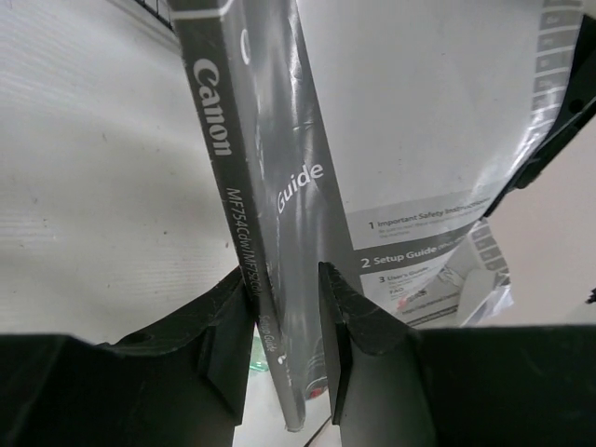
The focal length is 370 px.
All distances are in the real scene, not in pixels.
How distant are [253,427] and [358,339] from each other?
0.287 m

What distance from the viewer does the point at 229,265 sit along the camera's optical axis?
329 mm

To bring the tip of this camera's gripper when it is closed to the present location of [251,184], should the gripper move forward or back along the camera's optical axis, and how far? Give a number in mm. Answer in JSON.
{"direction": "back", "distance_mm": 53}

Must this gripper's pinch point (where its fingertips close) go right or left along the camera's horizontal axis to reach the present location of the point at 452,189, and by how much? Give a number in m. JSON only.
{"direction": "right", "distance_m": 0.084}

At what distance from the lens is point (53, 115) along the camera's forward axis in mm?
209

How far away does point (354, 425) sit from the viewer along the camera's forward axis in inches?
2.89

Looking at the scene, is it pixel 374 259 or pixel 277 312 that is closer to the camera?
pixel 277 312

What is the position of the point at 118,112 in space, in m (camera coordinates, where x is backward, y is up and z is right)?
(-0.252, 0.081, -0.127)

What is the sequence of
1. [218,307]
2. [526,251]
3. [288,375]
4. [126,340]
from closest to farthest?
[126,340] → [218,307] → [288,375] → [526,251]

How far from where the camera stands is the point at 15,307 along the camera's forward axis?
171mm

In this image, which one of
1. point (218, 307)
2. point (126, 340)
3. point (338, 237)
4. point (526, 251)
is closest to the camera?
point (126, 340)

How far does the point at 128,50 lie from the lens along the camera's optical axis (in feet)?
0.894

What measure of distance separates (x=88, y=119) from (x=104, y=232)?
0.239 ft

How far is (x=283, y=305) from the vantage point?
0.146m

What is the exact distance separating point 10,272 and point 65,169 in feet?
0.217

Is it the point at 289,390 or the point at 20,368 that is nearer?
the point at 20,368

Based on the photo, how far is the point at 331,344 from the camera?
0.093 m

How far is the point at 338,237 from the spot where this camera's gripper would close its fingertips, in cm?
5.2

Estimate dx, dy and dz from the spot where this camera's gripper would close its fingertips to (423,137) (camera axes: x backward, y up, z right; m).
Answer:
(-0.026, 0.060, 0.065)

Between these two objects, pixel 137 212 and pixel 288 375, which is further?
pixel 137 212

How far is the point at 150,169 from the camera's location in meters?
0.267

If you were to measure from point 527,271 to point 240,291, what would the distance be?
2.572 feet

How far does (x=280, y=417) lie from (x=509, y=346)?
1.184 ft

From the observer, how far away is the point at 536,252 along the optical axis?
2.377 ft

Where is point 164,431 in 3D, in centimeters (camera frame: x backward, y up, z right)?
(-6.0, -3.4, -2.3)

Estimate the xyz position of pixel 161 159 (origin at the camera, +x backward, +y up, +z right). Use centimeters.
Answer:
(-28.1, 5.3, -10.7)
